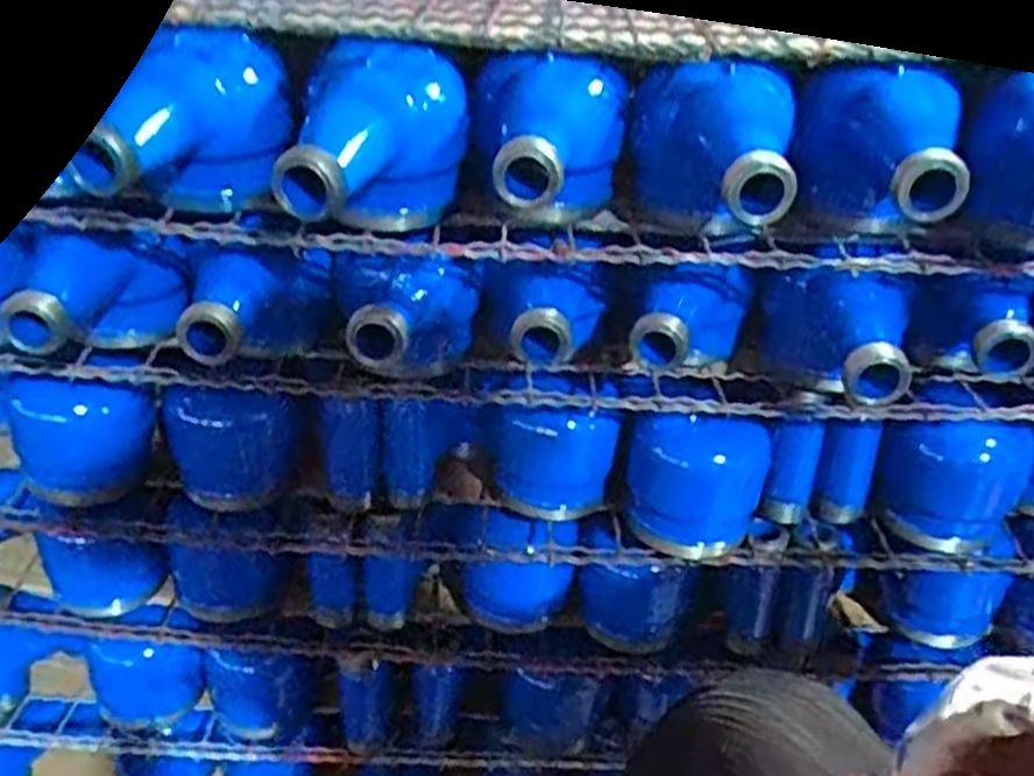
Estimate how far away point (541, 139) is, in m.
0.396
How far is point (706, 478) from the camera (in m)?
0.528
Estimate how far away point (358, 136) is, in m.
0.385
